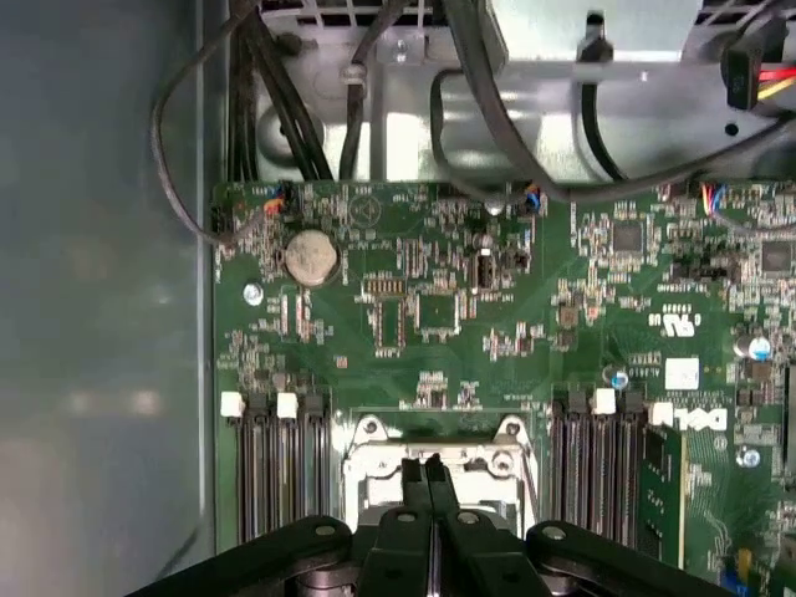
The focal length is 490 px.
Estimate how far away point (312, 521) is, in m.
0.109
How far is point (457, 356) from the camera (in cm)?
19.3
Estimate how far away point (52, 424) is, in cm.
10.7
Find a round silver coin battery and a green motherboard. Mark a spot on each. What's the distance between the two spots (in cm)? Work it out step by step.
Round silver coin battery: pixel (311, 256), depth: about 18.7 cm
Green motherboard: pixel (435, 311), depth: about 19.2 cm
Gap in the image plane: about 5.2 cm
Depth gap = 19.2 - 18.7 = 0.5 cm
Straight-line distance = sqrt(gap in the image plane^2 + depth gap^2) = sqrt(5.2^2 + 0.5^2) = 5.2 cm
